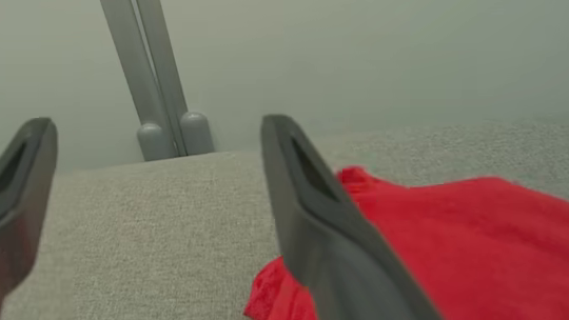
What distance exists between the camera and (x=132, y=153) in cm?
73.2

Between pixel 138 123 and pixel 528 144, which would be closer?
pixel 528 144

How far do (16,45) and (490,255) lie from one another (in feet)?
1.910

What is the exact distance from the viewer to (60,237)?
0.349m

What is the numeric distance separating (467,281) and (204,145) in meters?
0.517

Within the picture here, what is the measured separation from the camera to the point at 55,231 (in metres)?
0.355

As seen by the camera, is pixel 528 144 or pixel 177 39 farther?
pixel 177 39

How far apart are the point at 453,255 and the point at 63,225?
247 mm

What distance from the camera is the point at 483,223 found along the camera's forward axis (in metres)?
0.275

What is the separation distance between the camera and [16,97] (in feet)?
2.140

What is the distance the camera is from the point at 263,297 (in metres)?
0.282

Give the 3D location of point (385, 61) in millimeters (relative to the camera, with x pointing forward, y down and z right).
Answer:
(692, -125, 123)

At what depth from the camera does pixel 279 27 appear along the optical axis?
2.125ft

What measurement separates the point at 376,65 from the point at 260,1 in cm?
17.0

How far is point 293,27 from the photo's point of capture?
0.650m

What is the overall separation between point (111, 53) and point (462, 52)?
433 millimetres

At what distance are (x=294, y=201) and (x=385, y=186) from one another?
0.730 feet

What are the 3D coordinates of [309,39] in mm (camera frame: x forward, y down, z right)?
(661, -150, 32)

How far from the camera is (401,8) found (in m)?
0.651

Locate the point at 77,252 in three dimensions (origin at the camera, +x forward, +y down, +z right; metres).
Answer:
(0.334, 0.063, -0.135)
